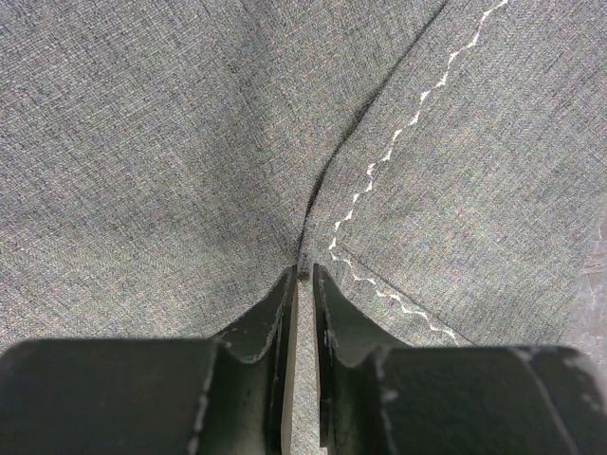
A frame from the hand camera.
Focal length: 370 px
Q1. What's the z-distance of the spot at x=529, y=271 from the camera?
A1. Approximately 22.5 centimeters

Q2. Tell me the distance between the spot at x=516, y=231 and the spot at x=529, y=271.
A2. Approximately 3.1 centimeters

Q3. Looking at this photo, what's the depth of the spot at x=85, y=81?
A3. Approximately 14.0 centimeters

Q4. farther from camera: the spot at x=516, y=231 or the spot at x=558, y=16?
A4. The spot at x=516, y=231

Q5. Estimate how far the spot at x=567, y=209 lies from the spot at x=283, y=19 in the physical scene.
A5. Approximately 19.4 centimeters

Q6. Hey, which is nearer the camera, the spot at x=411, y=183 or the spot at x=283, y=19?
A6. The spot at x=283, y=19

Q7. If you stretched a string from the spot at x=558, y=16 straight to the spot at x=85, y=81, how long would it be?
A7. Approximately 21.7 centimeters

